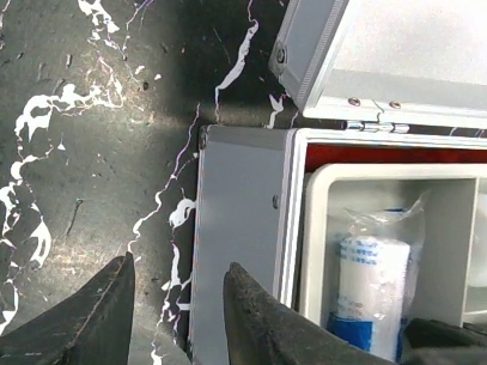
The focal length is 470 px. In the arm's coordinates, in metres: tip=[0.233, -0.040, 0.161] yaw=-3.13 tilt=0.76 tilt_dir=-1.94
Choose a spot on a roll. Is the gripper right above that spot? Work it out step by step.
Roll: pixel (365, 320)
Where the gripper would land: (103, 201)
Offset right in the image ≈ 0.099 m
Offset up in the image ≈ -0.042 m
Image right, in the arm's axes = (cos(yaw), sin(yaw)) = (cos(-3.13), sin(-3.13)) = (-1.000, -0.012)
Image up, in the arm's axes = (-sin(yaw), cos(yaw)) = (0.012, -1.000)
Move = offset right * image right + offset up * image up = 0.099 * (-1.000, -0.012) + (-0.042) * (0.012, -1.000) = (-0.100, 0.041) m
New position = tip + move = (0.233, -0.040) + (-0.100, 0.041) = (0.133, 0.001) m
Distance to move = sqrt((-0.100)^2 + 0.041^2) = 0.108 m
Lined up (within 0.02 m)? 0.108 >= 0.02, so no
